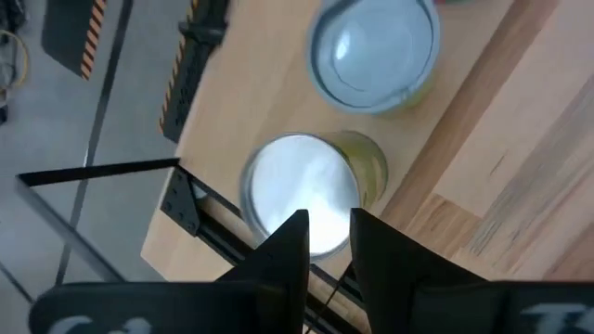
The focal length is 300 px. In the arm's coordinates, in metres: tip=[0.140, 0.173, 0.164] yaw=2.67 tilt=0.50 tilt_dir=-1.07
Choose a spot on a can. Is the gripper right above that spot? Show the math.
Can: at (318, 173)
Spot straight below the gripper: (375, 190)
Gap right in the picture ≈ -0.012 m
Gap up in the picture ≈ 0.016 m
Picture right, in the arm's axes = (cos(yaw), sin(yaw)) = (cos(2.67), sin(2.67)) = (-0.891, 0.454)
Picture up, in the arm's axes = (-sin(yaw), cos(yaw)) = (-0.454, -0.891)
Move = gap right × picture right + gap up × picture up = -0.012 × (-0.891, 0.454) + 0.016 × (-0.454, -0.891) = (0.003, -0.020) m
New position = tip + move = (0.140, 0.173) + (0.003, -0.020) = (0.143, 0.153) m
Distance to move = √(0.003² + (-0.020)²) = 0.02022 m
Lined up (within 0.02 m)? 0.02022 ≥ 0.02, so no
